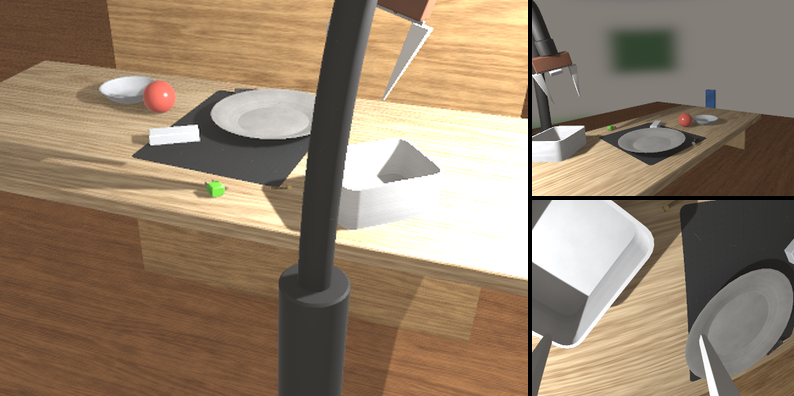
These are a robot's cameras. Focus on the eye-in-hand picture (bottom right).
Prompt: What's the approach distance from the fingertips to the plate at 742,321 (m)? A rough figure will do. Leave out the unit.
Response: 0.20

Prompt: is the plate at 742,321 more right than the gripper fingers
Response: Yes

